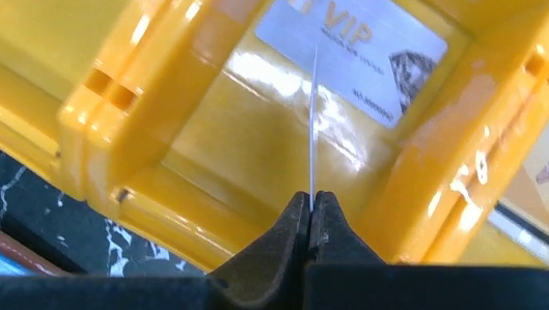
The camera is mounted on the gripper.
Of the spot at pixel (122, 30) and the spot at pixel (323, 96), the one sitting further away is the spot at pixel (323, 96).
From the viewpoint of this photo, the spot at pixel (43, 187) is 23.7 centimeters away.
Relative to the camera, the spot at pixel (501, 201) sits at a depth of 21.7 centimeters.
Out of the spot at pixel (190, 228) and the spot at pixel (83, 48), the one further from the camera is the spot at pixel (83, 48).
